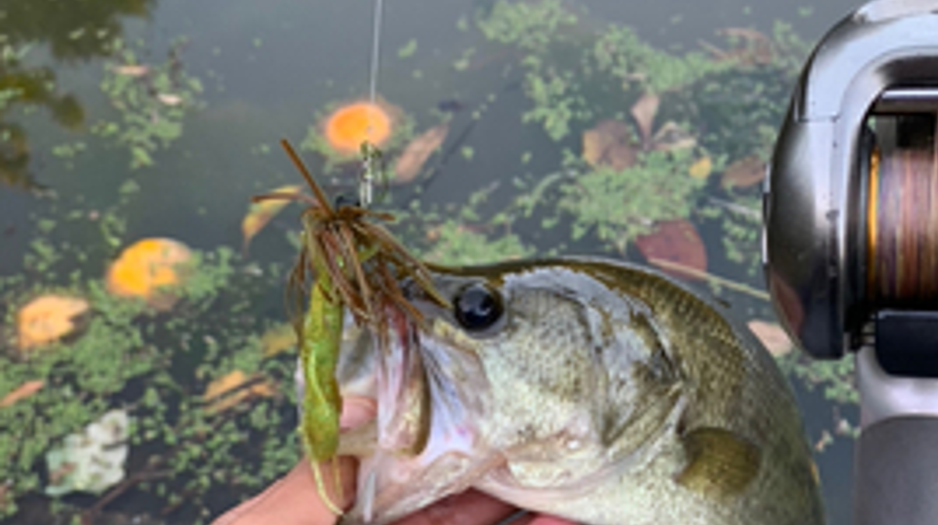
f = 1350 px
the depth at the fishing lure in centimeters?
30.9 cm.

